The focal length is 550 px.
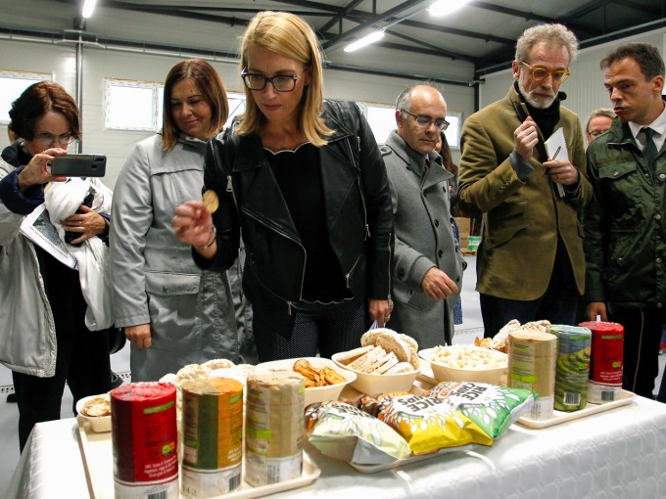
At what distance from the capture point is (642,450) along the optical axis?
1122 mm

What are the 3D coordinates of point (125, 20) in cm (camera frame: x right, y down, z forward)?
(-327, -363, 874)

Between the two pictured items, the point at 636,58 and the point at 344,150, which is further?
the point at 636,58

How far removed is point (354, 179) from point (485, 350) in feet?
1.88

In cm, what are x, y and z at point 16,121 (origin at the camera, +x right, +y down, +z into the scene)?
(-101, -41, 177)

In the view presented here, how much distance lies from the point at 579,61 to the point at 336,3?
452 centimetres

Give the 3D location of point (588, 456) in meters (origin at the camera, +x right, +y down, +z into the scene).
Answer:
(0.48, 0.39, 1.03)

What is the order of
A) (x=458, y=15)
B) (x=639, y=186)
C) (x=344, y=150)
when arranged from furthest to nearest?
(x=458, y=15)
(x=639, y=186)
(x=344, y=150)

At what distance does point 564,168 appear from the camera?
6.52 feet

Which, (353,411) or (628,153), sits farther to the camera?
(628,153)

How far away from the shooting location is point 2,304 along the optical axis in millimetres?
1761

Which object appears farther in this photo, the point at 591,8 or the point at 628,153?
the point at 591,8

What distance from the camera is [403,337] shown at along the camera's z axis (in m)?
1.29

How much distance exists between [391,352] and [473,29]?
10.6 metres

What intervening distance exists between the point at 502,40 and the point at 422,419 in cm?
1136

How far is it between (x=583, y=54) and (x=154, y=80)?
7516mm

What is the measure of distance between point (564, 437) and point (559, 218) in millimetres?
1191

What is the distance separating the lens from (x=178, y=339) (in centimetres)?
186

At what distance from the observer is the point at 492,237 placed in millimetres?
2116

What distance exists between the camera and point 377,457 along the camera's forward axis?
851mm

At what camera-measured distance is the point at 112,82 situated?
8.74 m

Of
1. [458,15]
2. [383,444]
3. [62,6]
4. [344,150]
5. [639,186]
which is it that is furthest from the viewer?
[458,15]

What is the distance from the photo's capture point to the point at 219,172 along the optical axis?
1.49 meters
